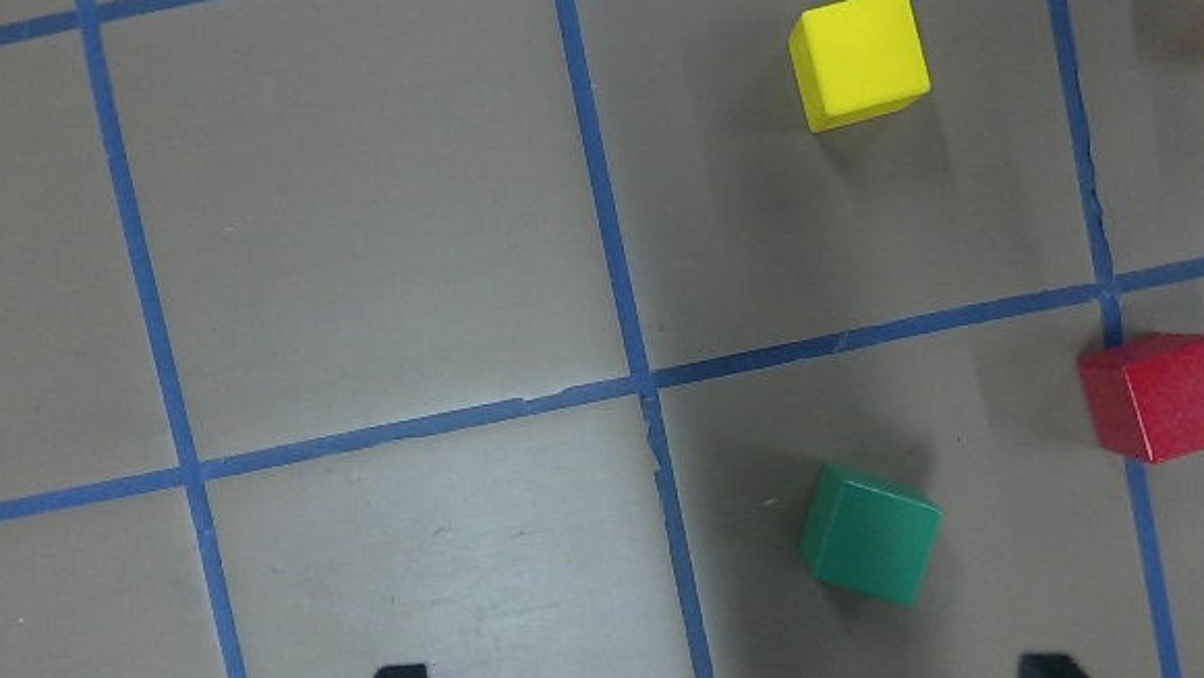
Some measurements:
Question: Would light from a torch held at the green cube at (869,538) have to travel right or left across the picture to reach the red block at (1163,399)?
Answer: right

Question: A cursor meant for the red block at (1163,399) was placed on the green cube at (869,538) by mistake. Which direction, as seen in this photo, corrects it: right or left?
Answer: right

